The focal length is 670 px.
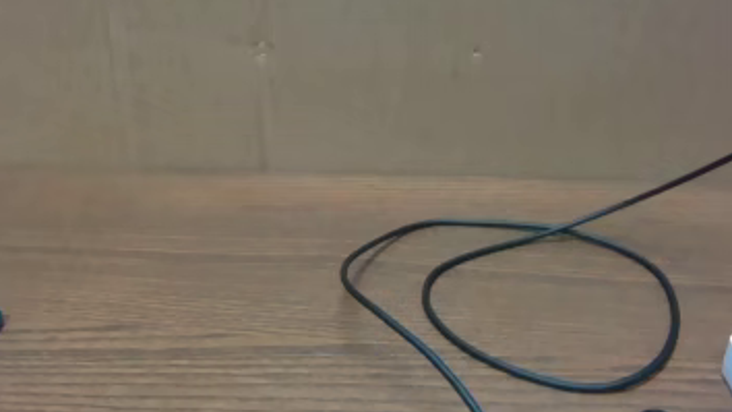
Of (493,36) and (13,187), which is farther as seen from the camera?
(13,187)

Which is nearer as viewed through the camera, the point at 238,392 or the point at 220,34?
the point at 238,392

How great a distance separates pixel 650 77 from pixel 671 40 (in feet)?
0.107

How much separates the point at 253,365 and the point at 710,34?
0.444 metres

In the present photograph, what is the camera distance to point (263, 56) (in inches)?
23.73

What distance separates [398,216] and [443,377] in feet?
0.656

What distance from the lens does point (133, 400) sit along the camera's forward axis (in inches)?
14.37

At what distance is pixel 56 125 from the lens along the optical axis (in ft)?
2.141

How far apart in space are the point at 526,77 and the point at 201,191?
30.6 cm

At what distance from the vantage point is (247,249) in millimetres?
514

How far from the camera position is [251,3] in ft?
1.913

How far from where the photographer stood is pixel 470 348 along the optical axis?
1.321 feet

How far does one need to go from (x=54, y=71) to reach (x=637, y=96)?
536 millimetres

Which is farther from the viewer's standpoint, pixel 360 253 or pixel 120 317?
pixel 360 253

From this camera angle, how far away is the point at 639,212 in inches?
22.16

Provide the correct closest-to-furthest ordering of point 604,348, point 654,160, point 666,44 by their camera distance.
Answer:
point 604,348, point 666,44, point 654,160

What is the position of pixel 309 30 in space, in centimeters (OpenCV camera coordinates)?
(-5.2, -15.6, 58.9)

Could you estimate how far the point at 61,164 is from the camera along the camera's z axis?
0.671 meters

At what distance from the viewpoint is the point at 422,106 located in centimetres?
60.6

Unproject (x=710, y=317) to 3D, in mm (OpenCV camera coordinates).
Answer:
(209, 68, 431)

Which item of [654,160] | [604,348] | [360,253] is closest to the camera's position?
[604,348]

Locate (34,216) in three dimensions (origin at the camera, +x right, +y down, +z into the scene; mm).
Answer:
(-298, 9, 573)

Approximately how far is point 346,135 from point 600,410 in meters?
0.347
